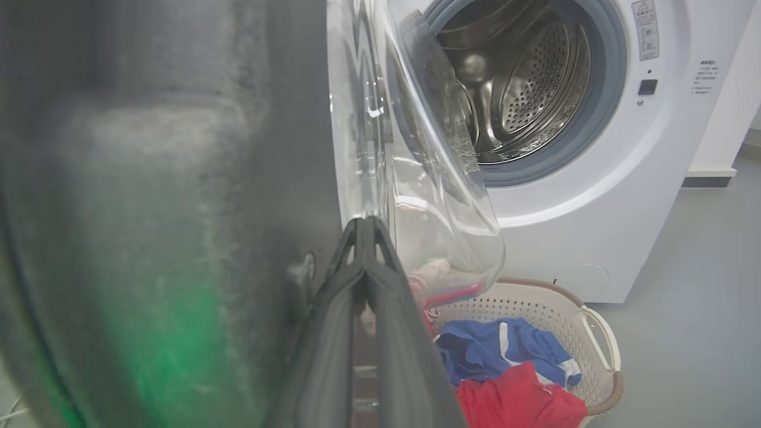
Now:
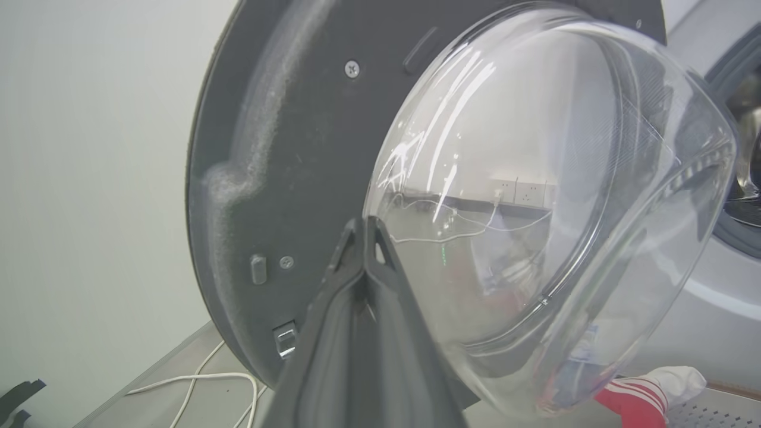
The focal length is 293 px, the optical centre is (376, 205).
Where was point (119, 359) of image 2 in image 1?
out of view
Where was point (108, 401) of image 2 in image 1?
out of view
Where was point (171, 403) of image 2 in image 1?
out of view
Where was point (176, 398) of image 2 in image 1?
out of view
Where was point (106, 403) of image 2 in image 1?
out of view
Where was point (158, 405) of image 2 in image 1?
out of view
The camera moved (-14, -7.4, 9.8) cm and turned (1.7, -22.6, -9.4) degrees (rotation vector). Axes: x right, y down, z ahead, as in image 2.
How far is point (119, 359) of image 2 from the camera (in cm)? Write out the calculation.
Same point in image 1: out of view, so can't triangulate
Depth by eye ≈ 67.5 cm
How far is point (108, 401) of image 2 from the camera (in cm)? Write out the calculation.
Same point in image 1: out of view, so can't triangulate
Depth by eye ≈ 67.2 cm
